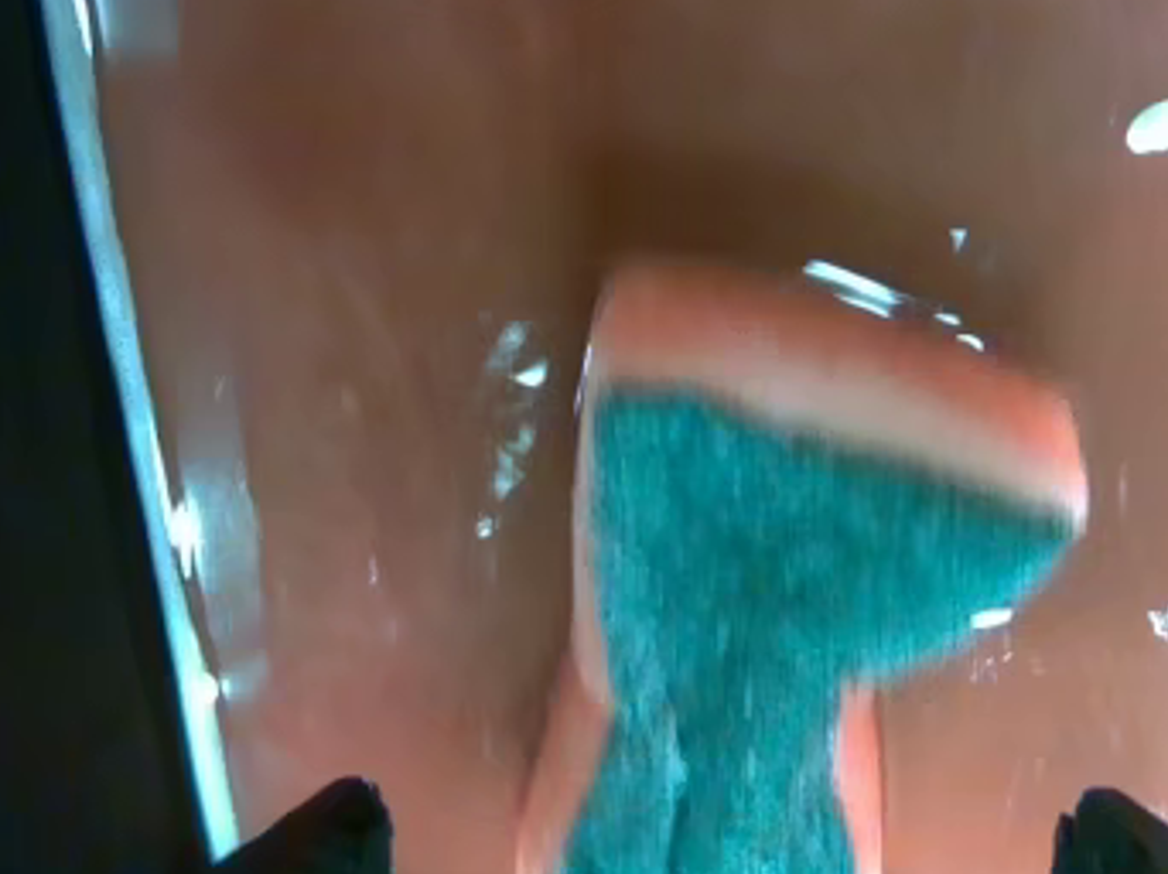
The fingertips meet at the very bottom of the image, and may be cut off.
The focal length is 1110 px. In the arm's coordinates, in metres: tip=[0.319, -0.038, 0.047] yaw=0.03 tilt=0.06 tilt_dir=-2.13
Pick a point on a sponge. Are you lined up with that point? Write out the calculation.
Sponge: at (835, 489)
Going straight down, the gripper lands at: (729, 640)
Offset right in the picture: about 0.011 m
Offset up in the picture: about 0.019 m
Picture right, in the arm's axes = (cos(yaw), sin(yaw)) = (cos(0.03), sin(0.03)) = (1.000, 0.030)
Picture up, in the arm's axes = (-sin(yaw), cos(yaw)) = (-0.030, 1.000)
Move = offset right * picture right + offset up * picture up = 0.011 * (1.000, 0.030) + 0.019 * (-0.030, 1.000) = (0.010, 0.019) m
Goal = tip + move = (0.319, -0.038) + (0.010, 0.019) = (0.329, -0.019) m
Distance to move = sqrt(0.010^2 + 0.019^2) = 0.021 m
Lined up (within 0.02 m)? 0.021 >= 0.02, so no
